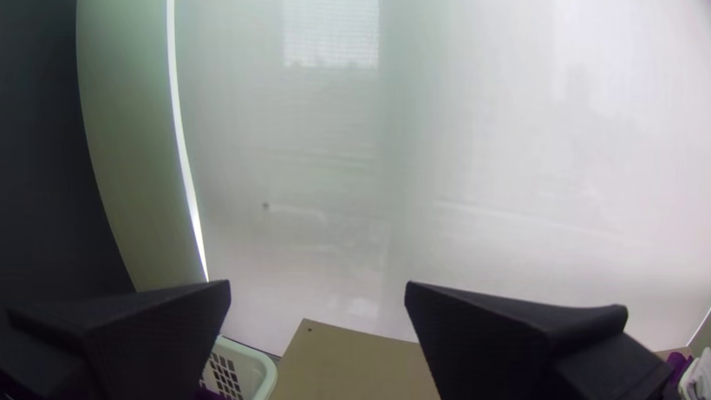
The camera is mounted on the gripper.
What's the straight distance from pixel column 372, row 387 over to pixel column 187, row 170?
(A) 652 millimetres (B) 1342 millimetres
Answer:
(A)
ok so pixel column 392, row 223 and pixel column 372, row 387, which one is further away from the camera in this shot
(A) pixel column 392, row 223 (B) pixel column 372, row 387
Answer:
(A)
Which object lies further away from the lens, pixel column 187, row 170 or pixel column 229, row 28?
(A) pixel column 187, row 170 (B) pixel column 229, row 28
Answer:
(A)
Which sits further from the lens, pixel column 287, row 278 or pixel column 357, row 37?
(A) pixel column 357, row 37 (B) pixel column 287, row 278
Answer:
(B)
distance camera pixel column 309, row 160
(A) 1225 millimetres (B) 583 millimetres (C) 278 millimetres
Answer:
(B)
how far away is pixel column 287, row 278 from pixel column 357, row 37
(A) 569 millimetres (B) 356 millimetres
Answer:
(A)
